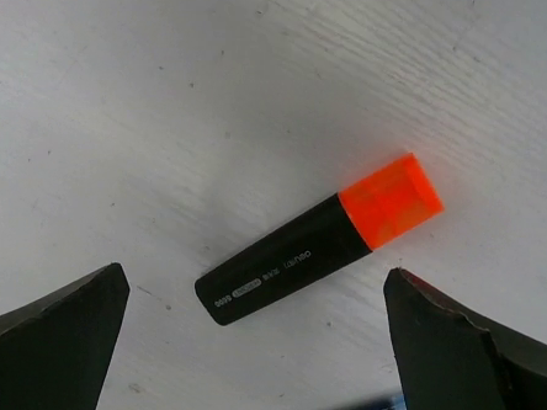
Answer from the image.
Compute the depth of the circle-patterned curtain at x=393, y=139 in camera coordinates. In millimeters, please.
I can't tell, because I don't see any circle-patterned curtain.
Is the point at x=468, y=52 more distant from the camera than 240 mm? Answer yes or no.
No.
What's the distance from my viewpoint to the point at x=350, y=56 (millimeters)?
Looks like 184 mm.
